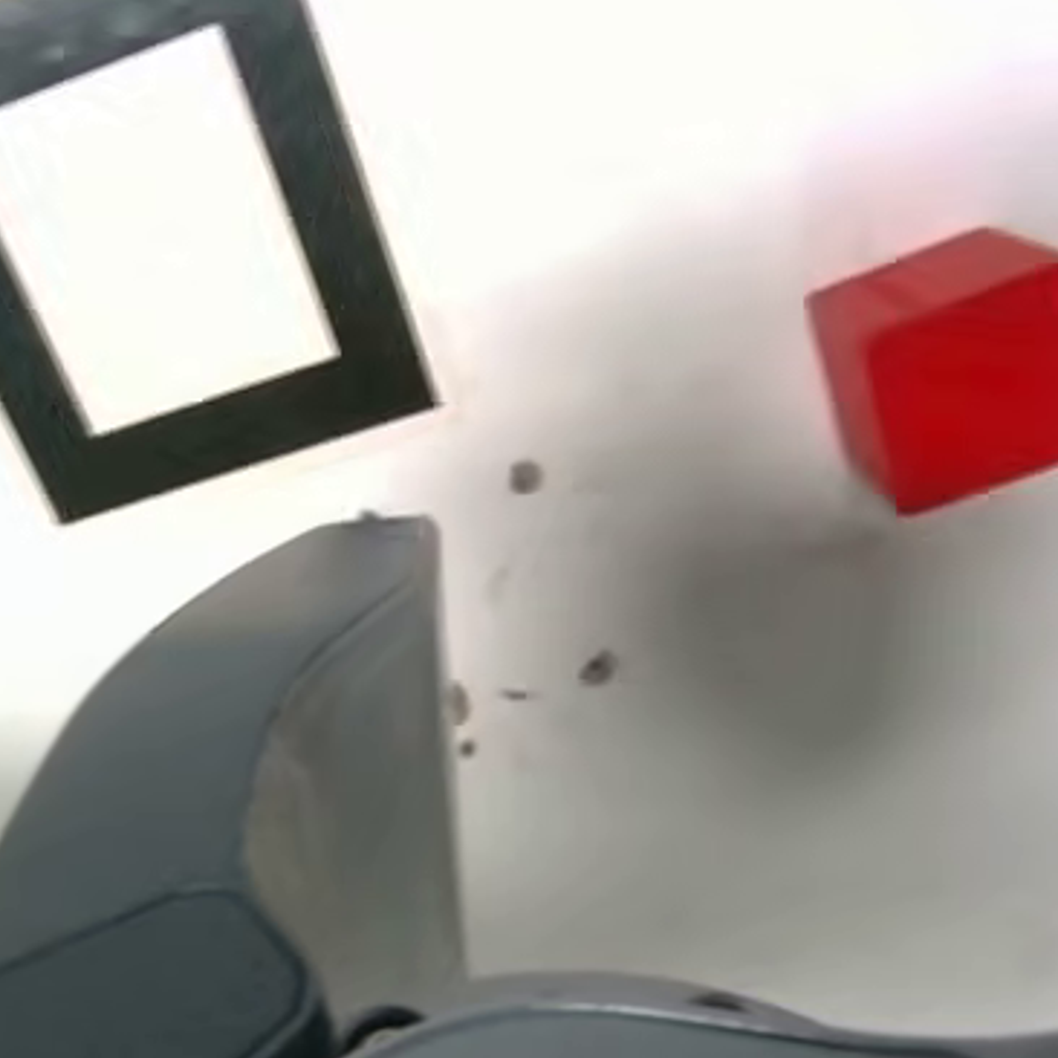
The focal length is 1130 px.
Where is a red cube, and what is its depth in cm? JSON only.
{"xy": [949, 345], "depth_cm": 20.8}
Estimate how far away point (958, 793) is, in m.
0.306
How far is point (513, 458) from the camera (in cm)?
26.5
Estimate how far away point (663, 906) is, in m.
0.327
